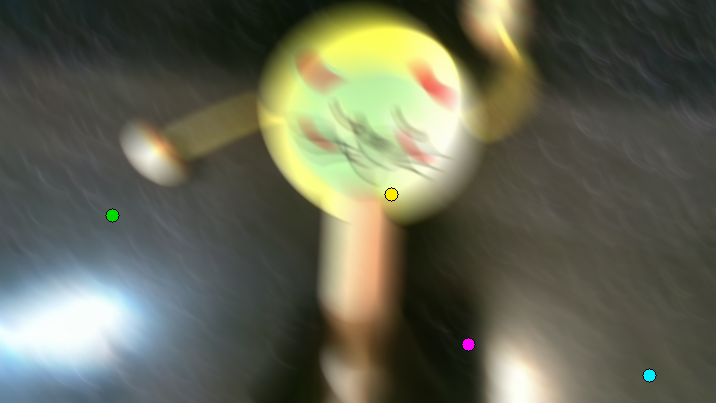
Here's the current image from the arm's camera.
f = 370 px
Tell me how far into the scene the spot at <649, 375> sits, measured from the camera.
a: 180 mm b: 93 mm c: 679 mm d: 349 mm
b
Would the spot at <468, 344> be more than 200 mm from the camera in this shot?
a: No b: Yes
a
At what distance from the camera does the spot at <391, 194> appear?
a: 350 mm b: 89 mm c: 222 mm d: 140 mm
b
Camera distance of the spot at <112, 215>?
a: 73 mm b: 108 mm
b
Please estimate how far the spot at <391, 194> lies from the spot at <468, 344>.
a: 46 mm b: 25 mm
a
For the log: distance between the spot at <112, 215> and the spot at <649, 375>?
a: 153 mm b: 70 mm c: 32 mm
a
